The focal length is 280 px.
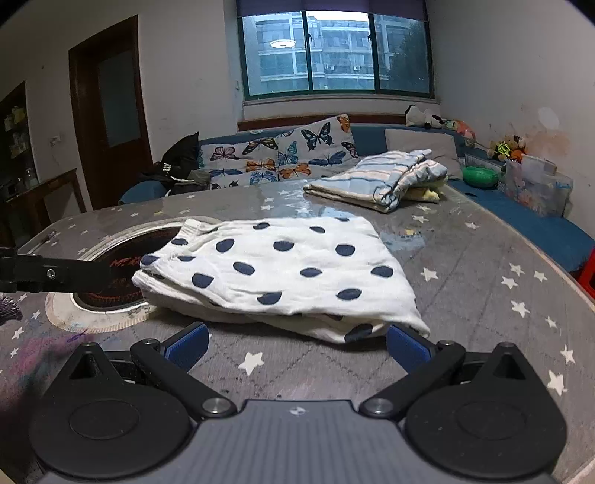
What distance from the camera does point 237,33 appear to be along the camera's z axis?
2.10 metres

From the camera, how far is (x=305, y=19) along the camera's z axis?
2080 millimetres

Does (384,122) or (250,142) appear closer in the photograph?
(250,142)

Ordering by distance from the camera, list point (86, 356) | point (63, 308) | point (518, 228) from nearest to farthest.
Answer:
point (86, 356), point (63, 308), point (518, 228)

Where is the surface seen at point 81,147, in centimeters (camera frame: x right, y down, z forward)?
(-211.5, -108.2, 196.9)

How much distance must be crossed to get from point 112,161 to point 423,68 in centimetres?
345.5

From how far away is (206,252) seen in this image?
0.934 ft

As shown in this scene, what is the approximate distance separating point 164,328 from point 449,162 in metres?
2.20

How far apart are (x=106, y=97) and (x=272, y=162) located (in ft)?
6.61

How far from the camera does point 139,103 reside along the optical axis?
1.84 meters

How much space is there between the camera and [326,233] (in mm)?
312

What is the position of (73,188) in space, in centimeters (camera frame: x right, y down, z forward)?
(-231.0, -71.7, 212.7)

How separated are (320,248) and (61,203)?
129.78 inches

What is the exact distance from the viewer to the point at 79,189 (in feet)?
7.08

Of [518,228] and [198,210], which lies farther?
[518,228]

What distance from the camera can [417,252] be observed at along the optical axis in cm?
32.5

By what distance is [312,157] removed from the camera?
1887 millimetres

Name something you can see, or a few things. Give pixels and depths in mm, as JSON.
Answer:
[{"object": "striped garment", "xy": [376, 179], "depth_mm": 463}, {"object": "worktop", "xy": [465, 283], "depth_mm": 260}, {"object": "polka-dot garment", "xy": [283, 272], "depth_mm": 257}]
